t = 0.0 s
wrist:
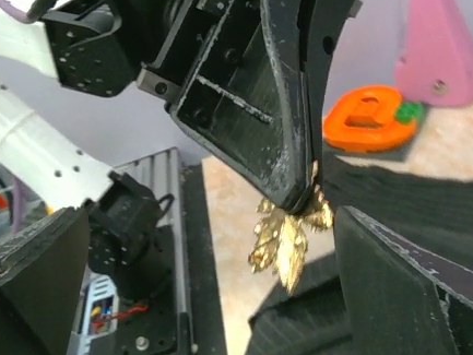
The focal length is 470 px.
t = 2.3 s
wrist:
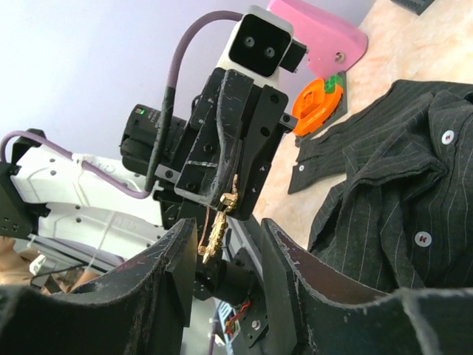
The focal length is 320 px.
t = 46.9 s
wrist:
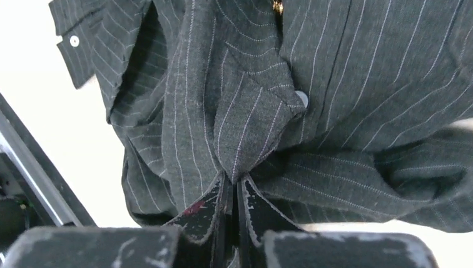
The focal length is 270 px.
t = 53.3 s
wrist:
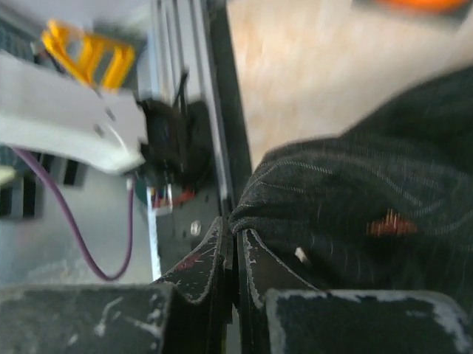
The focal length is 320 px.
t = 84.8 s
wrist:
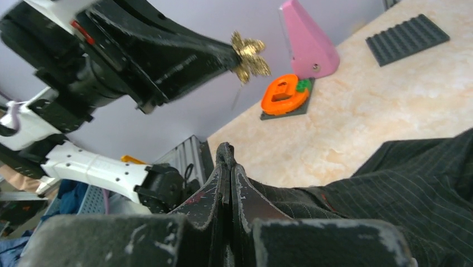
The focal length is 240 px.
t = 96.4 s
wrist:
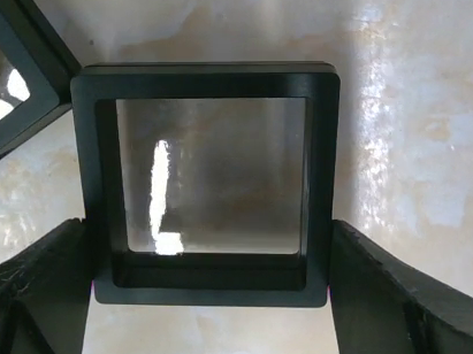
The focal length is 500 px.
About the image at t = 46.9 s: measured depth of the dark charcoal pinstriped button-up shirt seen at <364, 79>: 16.0 cm
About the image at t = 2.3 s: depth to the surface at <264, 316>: 46.6 cm
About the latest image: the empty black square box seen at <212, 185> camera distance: 16.5 cm
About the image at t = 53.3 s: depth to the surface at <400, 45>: 36.2 cm
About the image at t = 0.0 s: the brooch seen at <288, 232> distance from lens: 16.6 cm
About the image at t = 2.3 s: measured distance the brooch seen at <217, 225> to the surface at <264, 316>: 36.0 cm
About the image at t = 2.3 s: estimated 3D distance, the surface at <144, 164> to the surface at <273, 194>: 37.4 cm
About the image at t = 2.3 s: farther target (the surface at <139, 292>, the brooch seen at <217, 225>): the brooch seen at <217, 225>
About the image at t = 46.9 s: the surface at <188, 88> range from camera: 15.0 cm
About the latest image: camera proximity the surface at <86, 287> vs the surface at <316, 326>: the surface at <86, 287>
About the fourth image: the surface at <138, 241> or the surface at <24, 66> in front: the surface at <24, 66>
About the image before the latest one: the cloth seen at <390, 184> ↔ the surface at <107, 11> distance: 38.0 cm
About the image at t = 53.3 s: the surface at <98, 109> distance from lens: 27.0 cm
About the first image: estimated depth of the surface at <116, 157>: 83.0 cm
